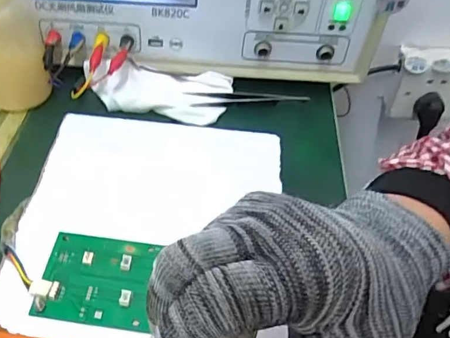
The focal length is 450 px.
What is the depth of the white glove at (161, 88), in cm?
43.3
